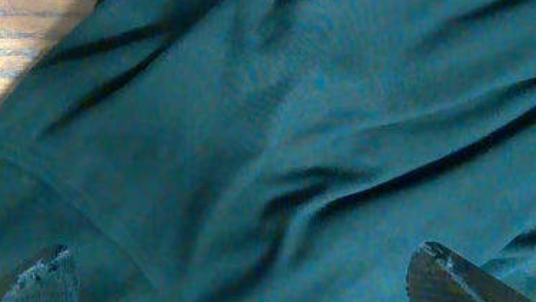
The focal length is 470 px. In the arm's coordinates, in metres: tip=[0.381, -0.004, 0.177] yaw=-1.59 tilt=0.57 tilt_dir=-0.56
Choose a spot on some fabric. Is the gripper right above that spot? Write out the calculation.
Fabric: pixel (348, 83)
Spot straight below the gripper: (145, 168)
Error right in the picture ≈ 0.124 m
Error up in the picture ≈ 0.050 m
Picture right, in the arm's axes = (cos(yaw), sin(yaw)) = (cos(-1.59), sin(-1.59)) = (-0.019, -1.000)
Picture up, in the arm's axes = (-sin(yaw), cos(yaw)) = (1.000, -0.019)
Move = error right × picture right + error up × picture up = 0.124 × (-0.019, -1.000) + 0.050 × (1.000, -0.019) = (0.048, -0.125) m
New position = tip + move = (0.381, -0.004) + (0.048, -0.125) = (0.429, -0.129) m
Distance to move = √(0.048² + (-0.125)²) = 0.134 m
Lined up (within 0.02 m)? 0.134 ≥ 0.02, so no
